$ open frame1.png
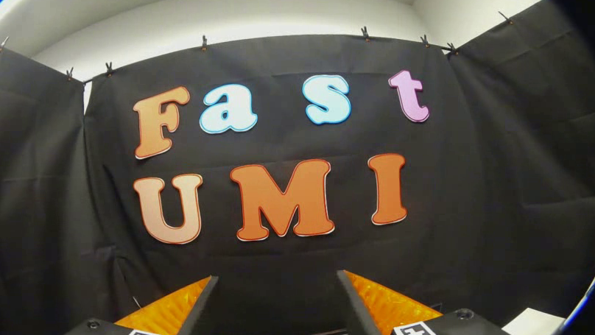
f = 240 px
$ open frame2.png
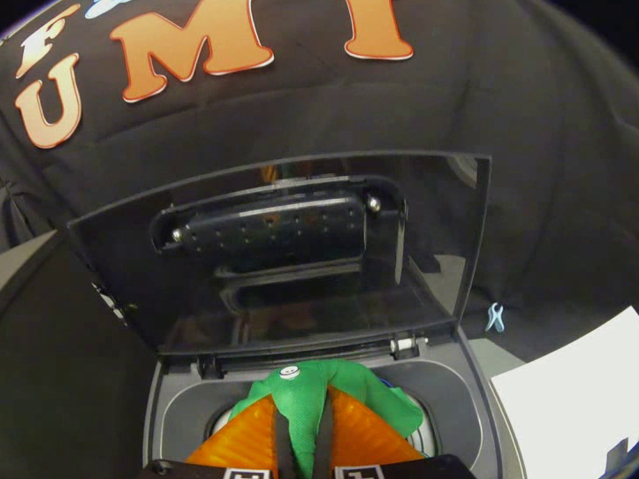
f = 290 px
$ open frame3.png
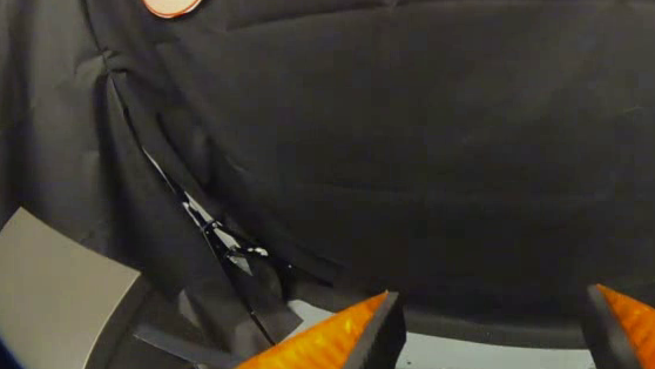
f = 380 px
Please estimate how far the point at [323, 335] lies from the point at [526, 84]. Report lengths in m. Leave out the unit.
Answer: 0.53
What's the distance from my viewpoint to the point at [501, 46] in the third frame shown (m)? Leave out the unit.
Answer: 0.48
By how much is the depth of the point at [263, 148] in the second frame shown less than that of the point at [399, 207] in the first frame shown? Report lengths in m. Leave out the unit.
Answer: 0.26
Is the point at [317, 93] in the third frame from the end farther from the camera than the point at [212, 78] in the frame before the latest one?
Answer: Yes
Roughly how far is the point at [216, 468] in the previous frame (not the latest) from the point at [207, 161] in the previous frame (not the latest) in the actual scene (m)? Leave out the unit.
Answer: 0.74
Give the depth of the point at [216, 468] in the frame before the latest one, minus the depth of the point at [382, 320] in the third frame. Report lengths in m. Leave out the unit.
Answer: -0.08
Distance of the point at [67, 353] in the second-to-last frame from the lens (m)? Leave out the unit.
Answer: 0.18
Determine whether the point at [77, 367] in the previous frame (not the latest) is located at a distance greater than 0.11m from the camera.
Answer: Yes
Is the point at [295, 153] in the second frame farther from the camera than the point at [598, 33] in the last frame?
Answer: Yes
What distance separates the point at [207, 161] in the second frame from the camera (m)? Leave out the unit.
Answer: 0.68
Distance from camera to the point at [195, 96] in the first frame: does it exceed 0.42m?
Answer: Yes
